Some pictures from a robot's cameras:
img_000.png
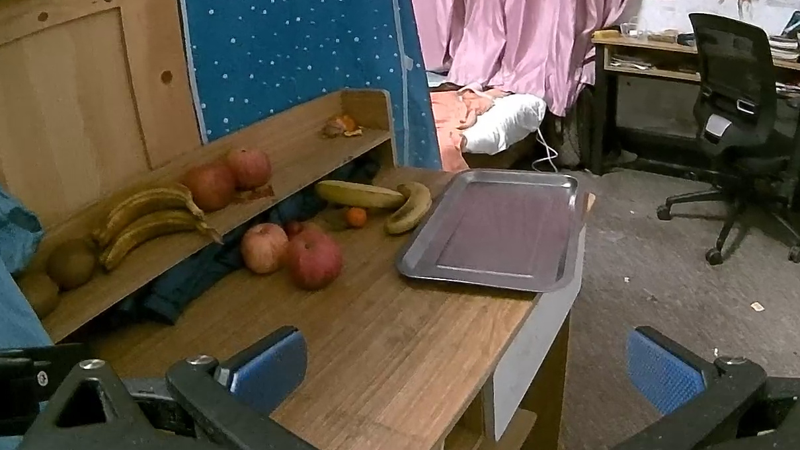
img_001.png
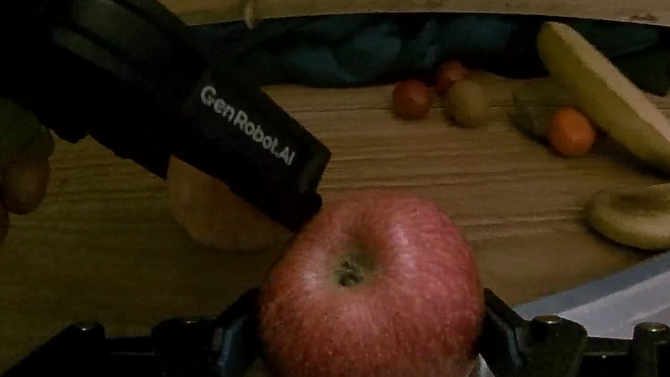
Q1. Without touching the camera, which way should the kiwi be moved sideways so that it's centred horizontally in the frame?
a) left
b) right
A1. a

